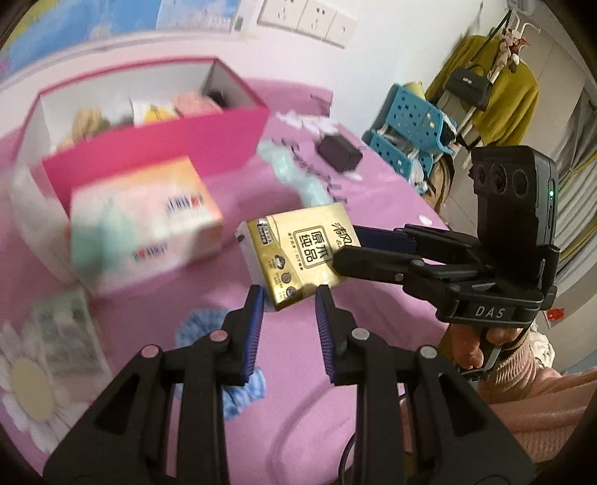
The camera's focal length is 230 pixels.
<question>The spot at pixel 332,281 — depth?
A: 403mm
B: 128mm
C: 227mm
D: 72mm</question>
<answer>B</answer>
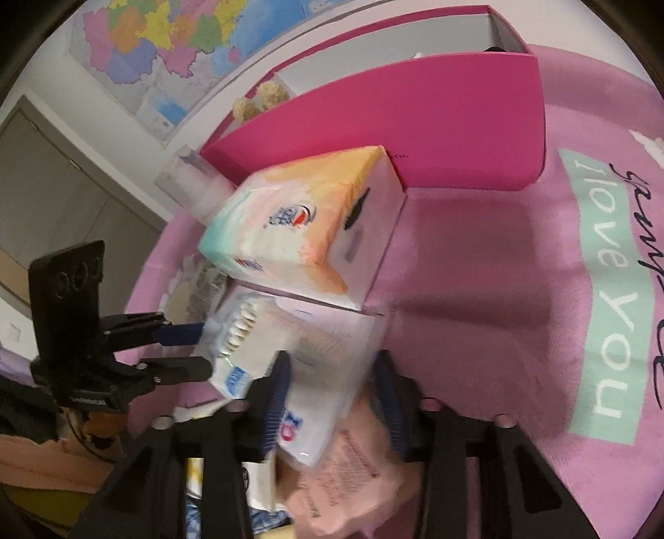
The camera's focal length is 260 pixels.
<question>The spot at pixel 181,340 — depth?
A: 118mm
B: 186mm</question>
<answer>B</answer>
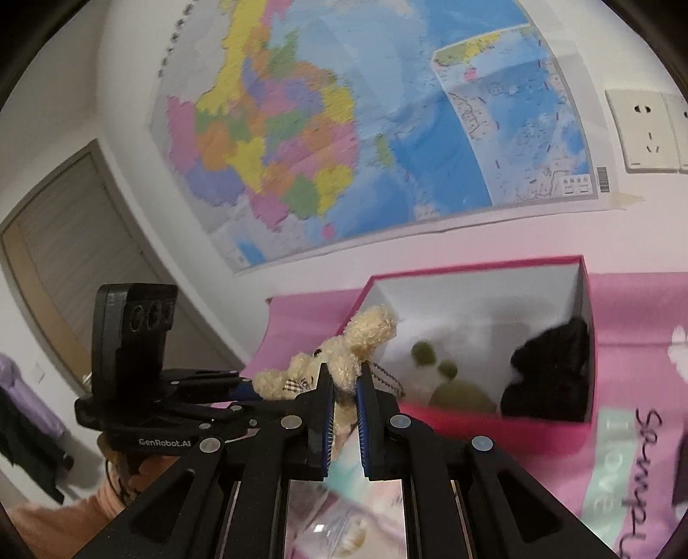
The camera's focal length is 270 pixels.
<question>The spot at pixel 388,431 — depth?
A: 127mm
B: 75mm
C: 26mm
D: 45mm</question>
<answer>B</answer>
